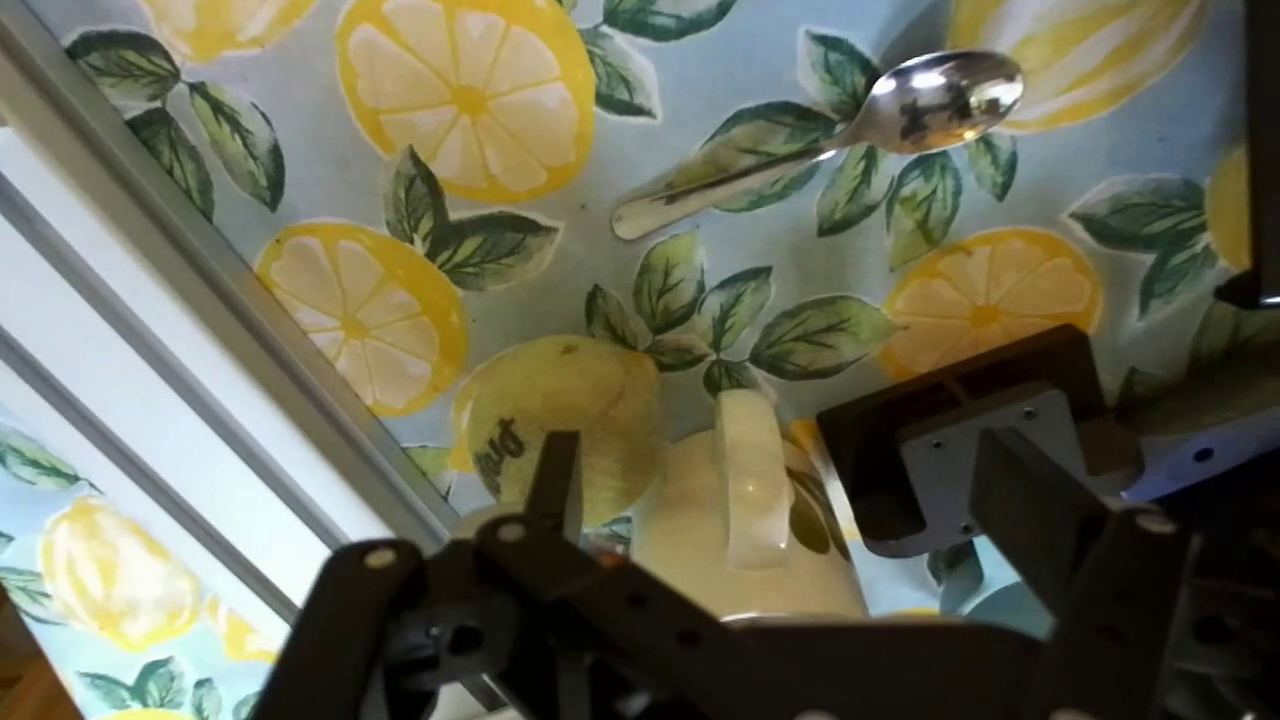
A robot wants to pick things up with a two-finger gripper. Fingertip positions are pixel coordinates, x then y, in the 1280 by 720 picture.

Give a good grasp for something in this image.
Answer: [[917, 12], [924, 181]]

